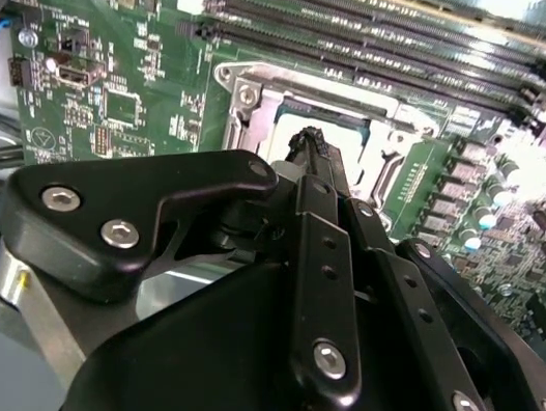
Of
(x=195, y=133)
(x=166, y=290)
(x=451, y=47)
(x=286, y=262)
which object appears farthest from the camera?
(x=166, y=290)

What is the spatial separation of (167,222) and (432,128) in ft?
0.44

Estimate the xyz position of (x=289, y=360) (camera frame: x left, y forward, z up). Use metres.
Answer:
(-0.003, 0.063, -0.023)

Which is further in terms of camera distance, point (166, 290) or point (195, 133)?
point (166, 290)

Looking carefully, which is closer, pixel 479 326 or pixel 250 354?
pixel 250 354

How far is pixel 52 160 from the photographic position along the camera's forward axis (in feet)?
0.73

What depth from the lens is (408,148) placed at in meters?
0.19

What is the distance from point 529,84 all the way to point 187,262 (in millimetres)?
154

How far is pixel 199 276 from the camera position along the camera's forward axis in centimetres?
24.8

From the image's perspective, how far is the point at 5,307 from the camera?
0.267 feet

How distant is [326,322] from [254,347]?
1.3 centimetres

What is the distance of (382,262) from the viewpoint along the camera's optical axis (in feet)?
0.33

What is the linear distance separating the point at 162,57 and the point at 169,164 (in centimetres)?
10.0

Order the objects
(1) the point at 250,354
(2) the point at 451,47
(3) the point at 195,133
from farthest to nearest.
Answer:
(3) the point at 195,133 > (2) the point at 451,47 > (1) the point at 250,354

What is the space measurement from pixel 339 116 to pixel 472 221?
3.62 inches

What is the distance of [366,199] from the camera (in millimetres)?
202

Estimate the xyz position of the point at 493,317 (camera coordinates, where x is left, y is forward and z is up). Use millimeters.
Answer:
(-57, 106, -29)

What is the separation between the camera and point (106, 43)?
178mm

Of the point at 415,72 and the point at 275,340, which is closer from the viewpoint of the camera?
the point at 275,340

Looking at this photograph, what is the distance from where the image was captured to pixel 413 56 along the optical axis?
0.536 feet

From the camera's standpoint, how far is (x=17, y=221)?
0.232 feet

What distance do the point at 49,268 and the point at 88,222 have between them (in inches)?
0.40

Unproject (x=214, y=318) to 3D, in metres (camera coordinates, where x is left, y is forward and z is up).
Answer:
(0.010, 0.073, -0.020)
